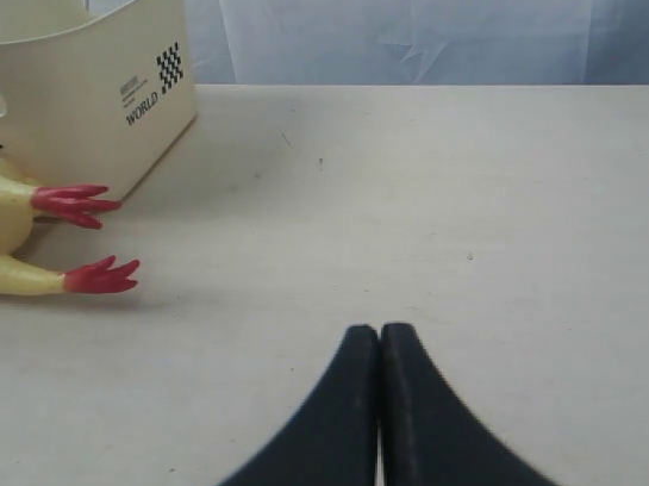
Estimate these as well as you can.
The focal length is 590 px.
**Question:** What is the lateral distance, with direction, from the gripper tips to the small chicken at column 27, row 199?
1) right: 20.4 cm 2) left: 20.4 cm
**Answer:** 2

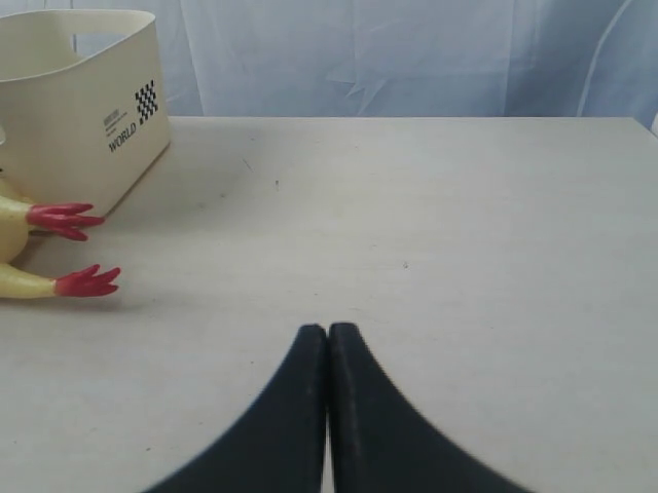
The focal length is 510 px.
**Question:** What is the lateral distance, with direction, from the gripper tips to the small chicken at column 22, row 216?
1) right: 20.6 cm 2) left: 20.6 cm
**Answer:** 2

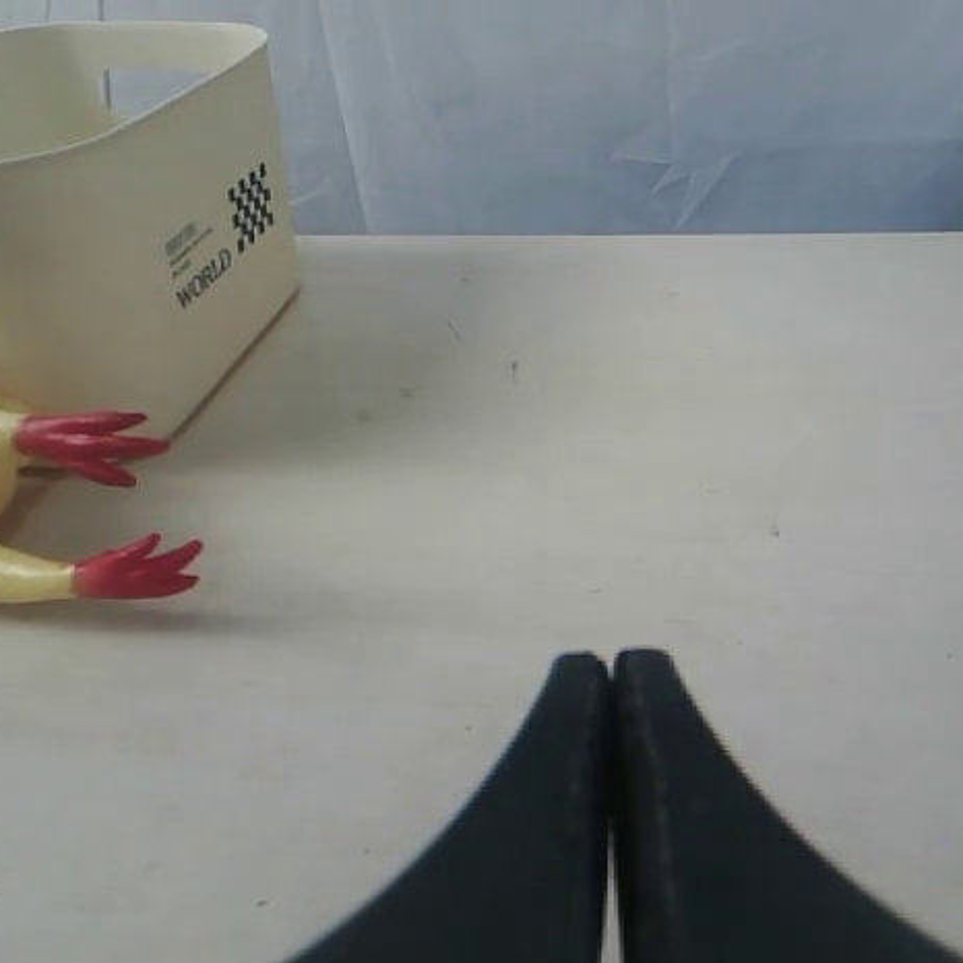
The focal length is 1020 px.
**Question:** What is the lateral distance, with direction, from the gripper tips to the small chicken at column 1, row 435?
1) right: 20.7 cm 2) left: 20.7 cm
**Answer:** 2

